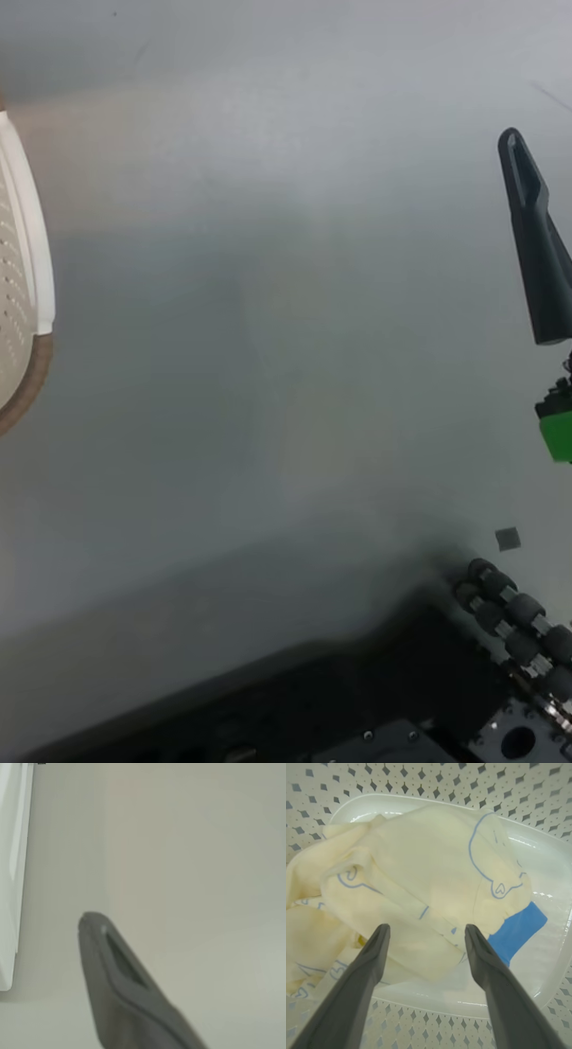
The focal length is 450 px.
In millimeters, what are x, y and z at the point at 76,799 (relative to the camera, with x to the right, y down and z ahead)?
(-81, -138, 576)

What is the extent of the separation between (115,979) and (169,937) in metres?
0.394

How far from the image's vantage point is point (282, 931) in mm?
498

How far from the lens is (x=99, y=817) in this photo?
0.561 metres

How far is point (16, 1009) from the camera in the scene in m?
0.417

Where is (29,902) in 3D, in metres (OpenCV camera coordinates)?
(-0.120, -0.003, 0.483)

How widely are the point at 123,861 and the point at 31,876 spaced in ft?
0.347

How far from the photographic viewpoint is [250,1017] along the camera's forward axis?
1.455ft

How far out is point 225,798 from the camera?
0.592 metres

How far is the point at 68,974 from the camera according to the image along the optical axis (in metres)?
0.442

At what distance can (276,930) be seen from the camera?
49.7 cm

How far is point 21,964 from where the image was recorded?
44.3 centimetres

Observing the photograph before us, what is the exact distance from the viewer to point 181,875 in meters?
0.524

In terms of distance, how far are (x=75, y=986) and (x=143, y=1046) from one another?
369mm

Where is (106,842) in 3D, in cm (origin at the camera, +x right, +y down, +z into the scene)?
(-4.0, -7.5, 54.1)

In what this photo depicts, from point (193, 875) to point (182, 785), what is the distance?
0.140 m
